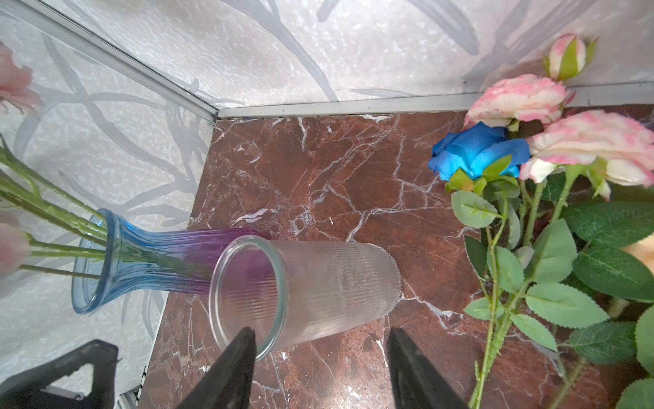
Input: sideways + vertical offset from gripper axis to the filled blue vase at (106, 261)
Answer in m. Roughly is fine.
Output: 0.19 metres left; 0.05 metres down.
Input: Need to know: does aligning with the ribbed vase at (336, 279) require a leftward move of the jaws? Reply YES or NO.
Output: NO.
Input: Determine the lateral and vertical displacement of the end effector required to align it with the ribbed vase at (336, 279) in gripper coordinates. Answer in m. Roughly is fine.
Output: 0.01 metres right; 0.03 metres down.
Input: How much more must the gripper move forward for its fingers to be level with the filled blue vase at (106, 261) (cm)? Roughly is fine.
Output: Approx. 11 centimetres.
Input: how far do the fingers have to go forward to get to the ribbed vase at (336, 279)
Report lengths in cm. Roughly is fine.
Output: Approx. 7 centimetres.
